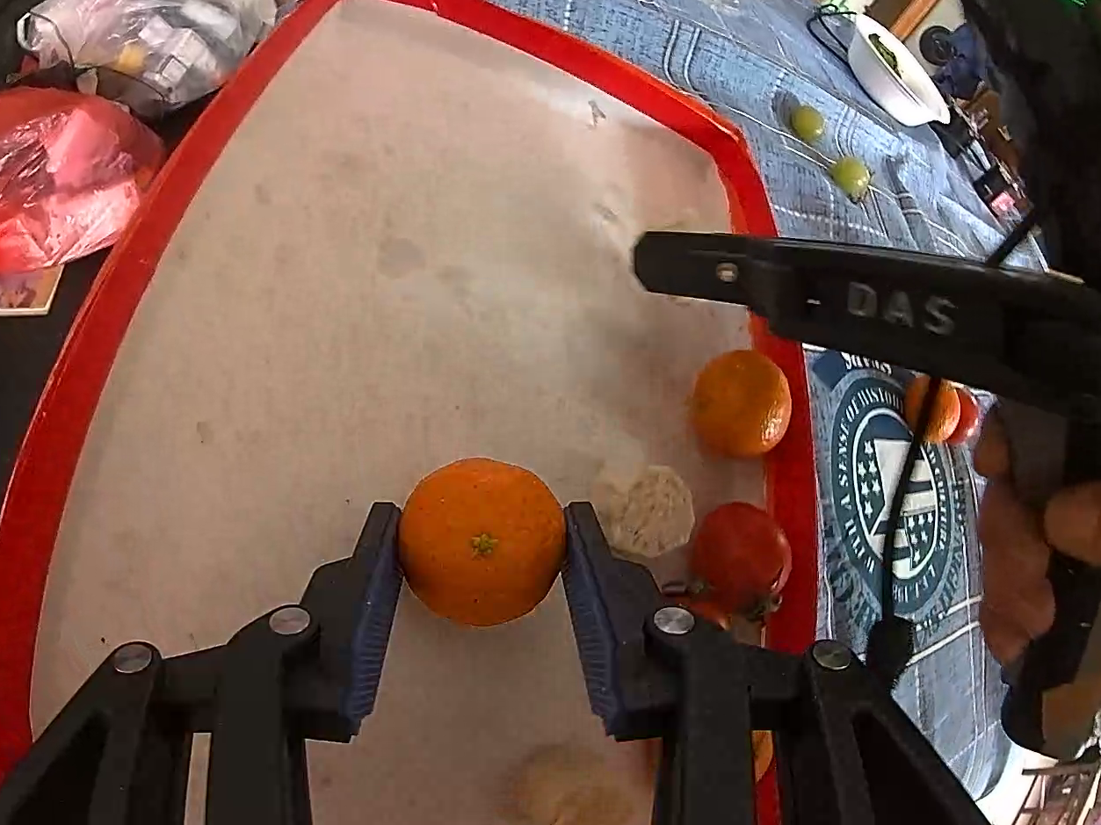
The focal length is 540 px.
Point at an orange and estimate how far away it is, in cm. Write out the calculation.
Pixel: (480, 524)
Endpoints: (399, 542), (564, 542)
Apparent size = 564 - 399 = 165 px
Physical size ≈ 3.3 cm
Distance from the camera = focal length * physical size / apparent size = 540 * 3.3 / 165 = 10.8 cm
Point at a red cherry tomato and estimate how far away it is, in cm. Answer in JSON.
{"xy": [738, 545], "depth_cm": 13.3}
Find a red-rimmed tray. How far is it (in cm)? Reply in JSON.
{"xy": [35, 509], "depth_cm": 8.3}
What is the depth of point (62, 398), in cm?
9.0
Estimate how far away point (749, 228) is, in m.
0.20
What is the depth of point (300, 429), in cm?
12.8
